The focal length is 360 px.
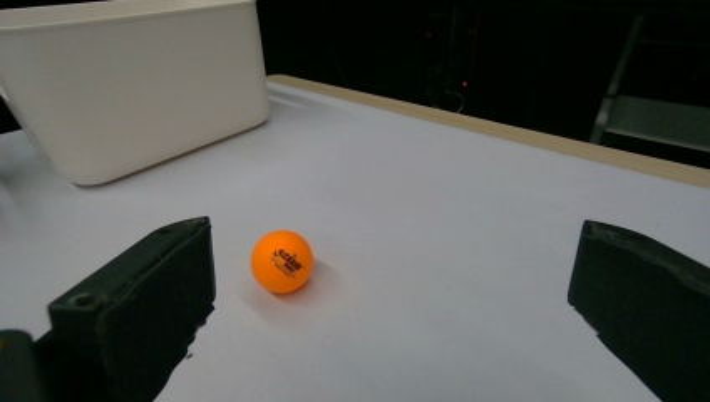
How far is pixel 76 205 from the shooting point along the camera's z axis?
13.55 inches

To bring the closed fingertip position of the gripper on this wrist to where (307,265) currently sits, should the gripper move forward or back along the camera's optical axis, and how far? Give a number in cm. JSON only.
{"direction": "forward", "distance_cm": 11.2}

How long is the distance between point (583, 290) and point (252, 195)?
0.297 m

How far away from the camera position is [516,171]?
13.20 inches

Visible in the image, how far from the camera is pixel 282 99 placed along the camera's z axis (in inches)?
21.81

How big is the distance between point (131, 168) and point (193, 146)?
0.223 feet

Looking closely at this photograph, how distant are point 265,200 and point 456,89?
161.3 centimetres

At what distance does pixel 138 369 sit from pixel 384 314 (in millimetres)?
169

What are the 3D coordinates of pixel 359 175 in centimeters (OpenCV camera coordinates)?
(0.6, -2.6, 35.6)

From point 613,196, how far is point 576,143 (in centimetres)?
12.5

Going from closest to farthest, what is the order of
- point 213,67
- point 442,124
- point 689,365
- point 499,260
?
1. point 689,365
2. point 499,260
3. point 213,67
4. point 442,124

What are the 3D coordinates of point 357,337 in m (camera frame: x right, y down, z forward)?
(0.002, 0.077, 0.206)

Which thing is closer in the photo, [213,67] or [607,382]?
[607,382]

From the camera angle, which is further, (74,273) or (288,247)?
(74,273)

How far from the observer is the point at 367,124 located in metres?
0.456

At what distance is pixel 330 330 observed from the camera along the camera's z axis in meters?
0.211

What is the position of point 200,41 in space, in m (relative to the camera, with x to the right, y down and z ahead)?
(-0.158, -0.166, 0.373)

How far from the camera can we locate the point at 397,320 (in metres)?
0.213

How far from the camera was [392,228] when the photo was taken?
0.928 ft

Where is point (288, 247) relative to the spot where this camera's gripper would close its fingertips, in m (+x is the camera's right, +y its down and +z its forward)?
(-0.048, 0.019, 0.107)

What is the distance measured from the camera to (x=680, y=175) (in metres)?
0.319

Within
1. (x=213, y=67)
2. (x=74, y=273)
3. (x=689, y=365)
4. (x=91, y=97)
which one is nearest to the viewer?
(x=689, y=365)

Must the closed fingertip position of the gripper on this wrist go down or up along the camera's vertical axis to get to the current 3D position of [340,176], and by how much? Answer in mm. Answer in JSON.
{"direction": "up", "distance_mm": 33}

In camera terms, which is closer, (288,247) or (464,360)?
(464,360)

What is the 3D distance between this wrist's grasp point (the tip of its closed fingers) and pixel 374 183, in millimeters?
229

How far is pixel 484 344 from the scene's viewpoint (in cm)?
19.6

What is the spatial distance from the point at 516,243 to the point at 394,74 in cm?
129.2
